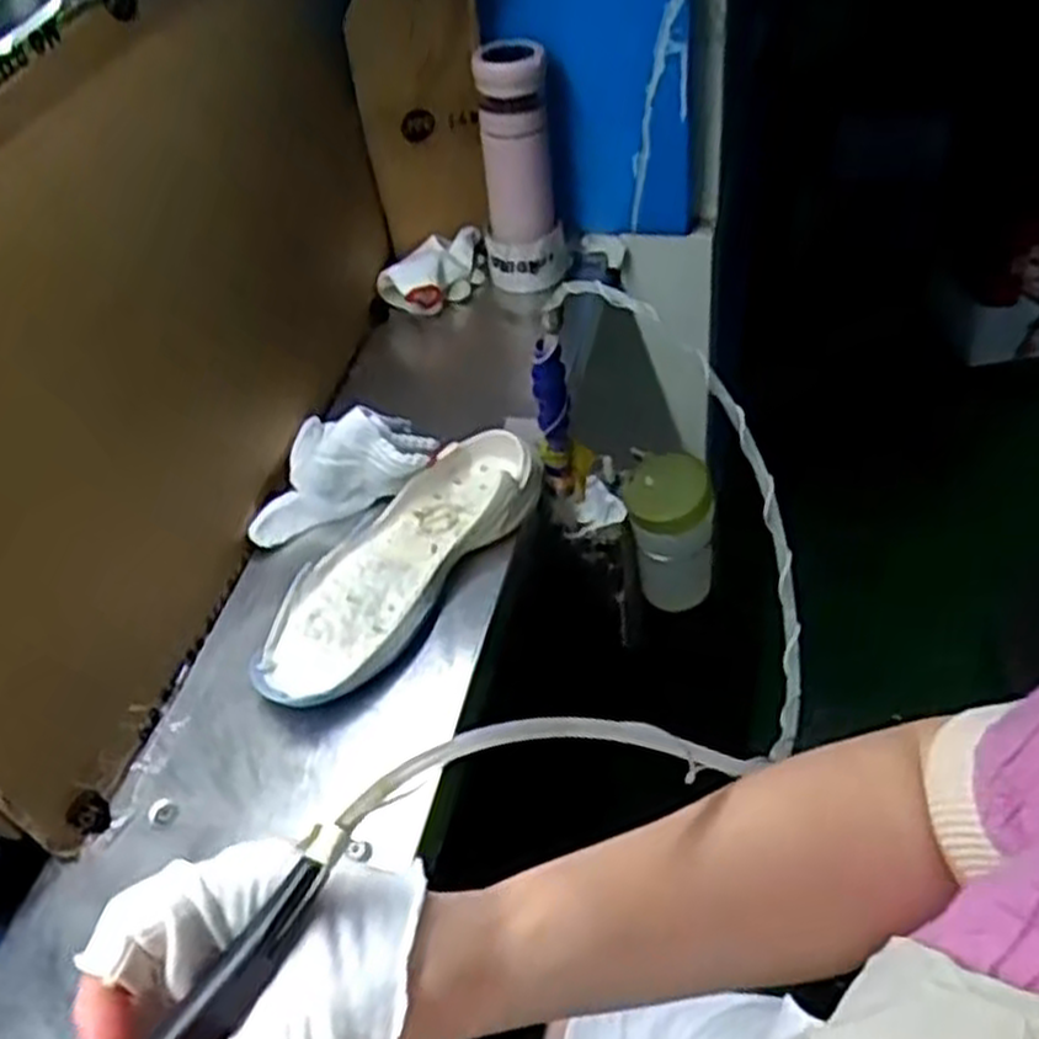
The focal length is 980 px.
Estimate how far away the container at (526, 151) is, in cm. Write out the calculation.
Edges: (501, 40), (531, 294)
True span ≈ 25.5 cm
Span in pixels = √((531 − 501)² + (294 − 40)²) = 256 px
Distance from the camera = focal length × true span / span in pixels = 980 × 25.5 / 256 = 97.6 cm
